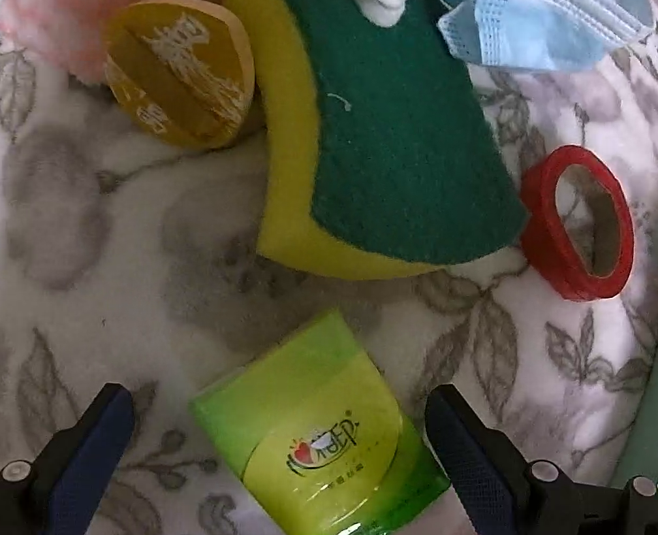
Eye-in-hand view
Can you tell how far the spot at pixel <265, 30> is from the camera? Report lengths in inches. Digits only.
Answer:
3.5
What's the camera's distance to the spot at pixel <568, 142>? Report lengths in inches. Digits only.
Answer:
5.8
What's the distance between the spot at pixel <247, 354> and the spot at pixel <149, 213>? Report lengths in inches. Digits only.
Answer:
2.1
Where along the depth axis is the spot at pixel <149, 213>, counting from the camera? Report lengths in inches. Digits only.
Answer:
4.6
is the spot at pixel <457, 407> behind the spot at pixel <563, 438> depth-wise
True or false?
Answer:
false
